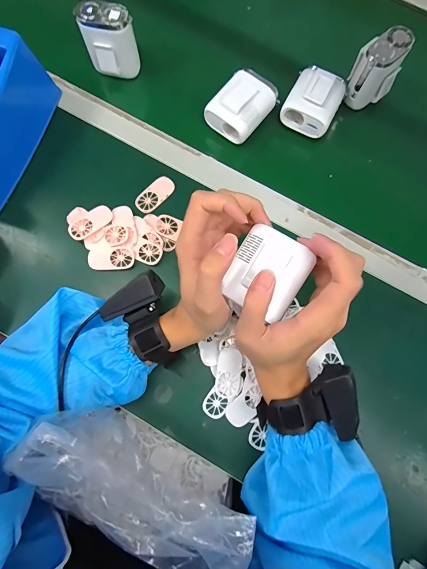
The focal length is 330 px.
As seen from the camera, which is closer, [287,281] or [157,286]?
[287,281]

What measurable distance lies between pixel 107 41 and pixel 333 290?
439 mm

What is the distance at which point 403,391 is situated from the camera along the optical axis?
0.410m

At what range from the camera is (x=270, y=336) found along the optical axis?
0.905 ft

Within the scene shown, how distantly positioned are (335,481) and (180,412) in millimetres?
177

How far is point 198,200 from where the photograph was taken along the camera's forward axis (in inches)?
10.67

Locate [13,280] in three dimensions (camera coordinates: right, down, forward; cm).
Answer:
(-25.7, -0.5, 42.4)

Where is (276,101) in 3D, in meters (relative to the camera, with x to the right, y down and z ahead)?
(0.087, -0.253, 0.457)

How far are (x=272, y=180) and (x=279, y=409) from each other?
14.68 inches

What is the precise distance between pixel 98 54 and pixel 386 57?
377mm

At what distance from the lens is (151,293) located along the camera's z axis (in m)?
0.330

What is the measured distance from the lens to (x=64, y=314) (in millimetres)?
374

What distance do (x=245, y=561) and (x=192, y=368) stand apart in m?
0.186

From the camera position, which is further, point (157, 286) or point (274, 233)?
point (157, 286)

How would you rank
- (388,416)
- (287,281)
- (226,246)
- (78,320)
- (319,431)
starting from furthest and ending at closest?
1. (388,416)
2. (78,320)
3. (319,431)
4. (287,281)
5. (226,246)

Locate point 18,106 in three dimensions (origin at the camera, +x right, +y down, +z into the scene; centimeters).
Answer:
(-24.4, -22.2, 41.3)

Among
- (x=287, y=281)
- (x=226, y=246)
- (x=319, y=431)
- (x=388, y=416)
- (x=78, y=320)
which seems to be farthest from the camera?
(x=388, y=416)

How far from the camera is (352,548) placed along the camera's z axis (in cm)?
28.9

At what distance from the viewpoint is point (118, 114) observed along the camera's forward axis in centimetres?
46.7

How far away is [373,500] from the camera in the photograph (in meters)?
0.309

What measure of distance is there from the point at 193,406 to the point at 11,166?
0.382 meters

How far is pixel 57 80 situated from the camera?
0.474m

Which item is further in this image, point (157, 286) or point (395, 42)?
point (395, 42)
